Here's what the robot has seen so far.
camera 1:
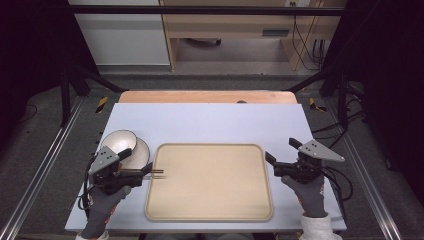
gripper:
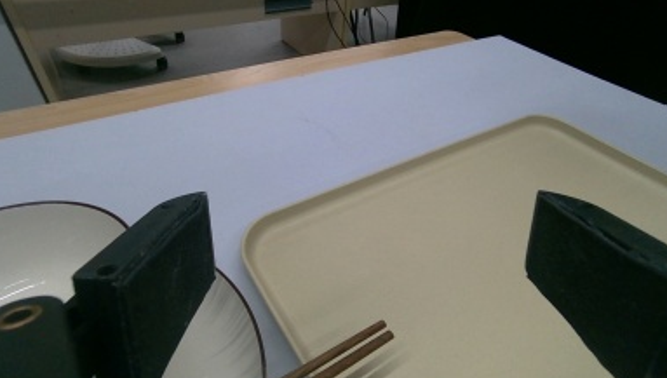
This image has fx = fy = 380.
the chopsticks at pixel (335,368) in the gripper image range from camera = 18 cm
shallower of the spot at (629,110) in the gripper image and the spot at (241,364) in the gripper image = the spot at (241,364) in the gripper image
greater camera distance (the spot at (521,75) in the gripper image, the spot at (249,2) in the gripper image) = the spot at (249,2) in the gripper image
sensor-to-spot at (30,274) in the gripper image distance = 19 cm
